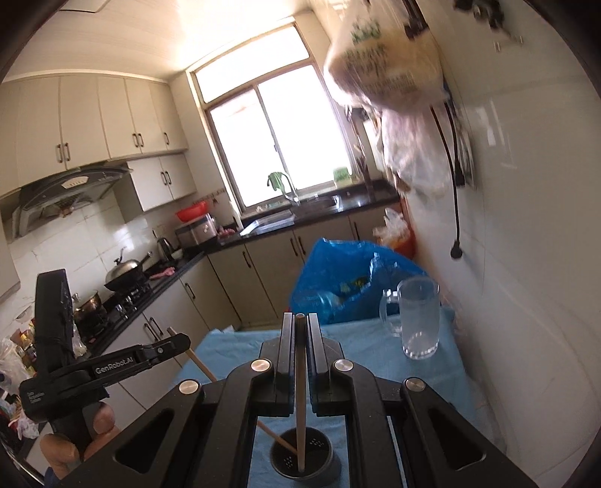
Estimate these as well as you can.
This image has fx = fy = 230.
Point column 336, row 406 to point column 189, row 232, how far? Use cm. 176.1 centimetres
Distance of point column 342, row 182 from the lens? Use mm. 1828 millimetres
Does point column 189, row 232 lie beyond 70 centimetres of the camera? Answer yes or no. yes
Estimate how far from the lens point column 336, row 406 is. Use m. 0.064 metres
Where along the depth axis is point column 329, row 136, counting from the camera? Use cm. 173.9 centimetres
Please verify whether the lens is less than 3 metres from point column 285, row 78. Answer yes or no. yes
